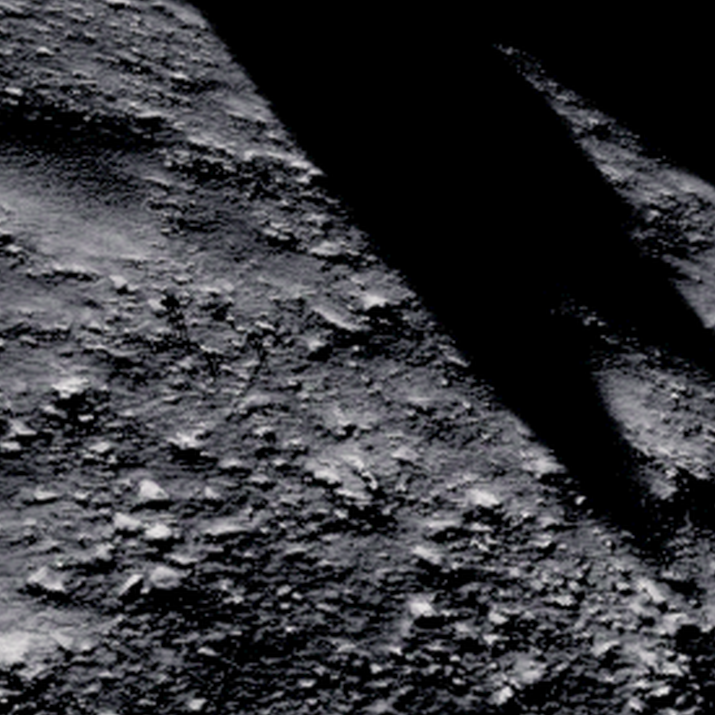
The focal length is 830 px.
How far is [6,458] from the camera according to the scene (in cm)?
204

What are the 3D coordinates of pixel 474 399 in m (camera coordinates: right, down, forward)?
(0.42, 0.16, 2.97)

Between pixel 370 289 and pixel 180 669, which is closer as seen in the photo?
pixel 180 669

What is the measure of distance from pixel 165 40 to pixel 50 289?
2.51m

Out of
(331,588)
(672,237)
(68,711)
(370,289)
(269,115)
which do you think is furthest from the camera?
(672,237)

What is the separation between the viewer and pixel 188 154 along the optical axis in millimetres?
3771

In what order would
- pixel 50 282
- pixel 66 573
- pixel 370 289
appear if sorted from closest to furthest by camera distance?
pixel 66 573, pixel 50 282, pixel 370 289

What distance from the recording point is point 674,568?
2.55 meters

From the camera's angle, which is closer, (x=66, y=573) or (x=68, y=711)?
(x=68, y=711)

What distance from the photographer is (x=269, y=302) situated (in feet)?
9.94

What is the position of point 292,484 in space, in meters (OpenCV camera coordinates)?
(-0.18, 0.36, 2.30)

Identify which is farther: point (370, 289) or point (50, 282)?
point (370, 289)

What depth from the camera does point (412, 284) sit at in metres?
3.52

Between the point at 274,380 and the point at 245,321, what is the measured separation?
314mm

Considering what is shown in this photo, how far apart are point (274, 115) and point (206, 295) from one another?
1811mm

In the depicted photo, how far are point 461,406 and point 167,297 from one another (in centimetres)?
104

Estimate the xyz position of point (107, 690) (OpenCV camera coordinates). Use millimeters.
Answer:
(-505, 676, 1614)

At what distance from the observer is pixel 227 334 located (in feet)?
9.15

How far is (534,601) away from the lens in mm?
2220

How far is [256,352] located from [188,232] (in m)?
0.71

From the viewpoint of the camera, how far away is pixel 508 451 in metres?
2.78

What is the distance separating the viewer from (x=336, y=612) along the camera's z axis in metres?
1.97

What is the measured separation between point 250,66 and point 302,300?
2261mm
